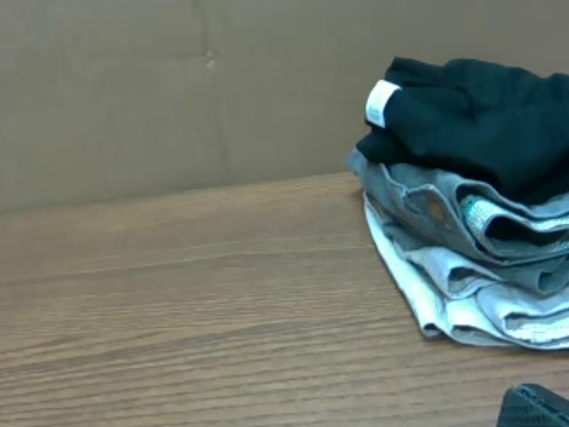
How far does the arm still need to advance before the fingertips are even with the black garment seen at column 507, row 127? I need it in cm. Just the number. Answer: 28.9
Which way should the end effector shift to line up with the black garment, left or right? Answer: right
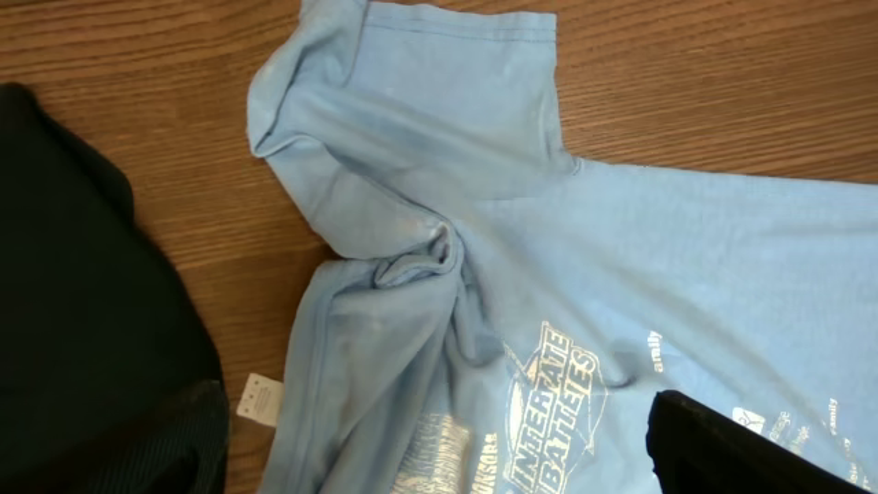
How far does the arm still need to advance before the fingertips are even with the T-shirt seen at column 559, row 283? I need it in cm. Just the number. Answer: 15.9
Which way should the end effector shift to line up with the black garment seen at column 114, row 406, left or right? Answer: left
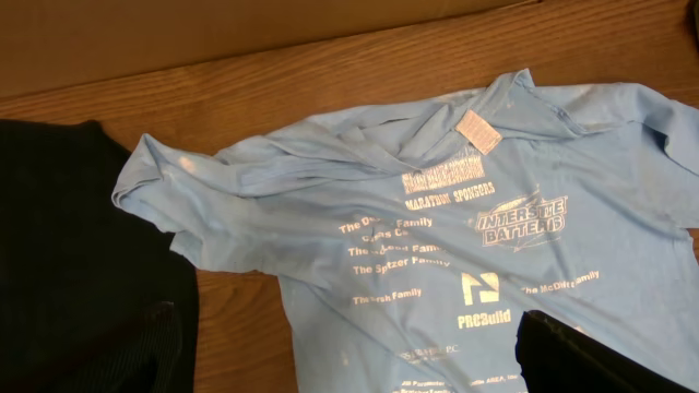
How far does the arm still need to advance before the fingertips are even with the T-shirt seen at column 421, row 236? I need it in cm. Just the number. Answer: 25.2
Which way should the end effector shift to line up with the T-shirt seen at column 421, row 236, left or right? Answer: right
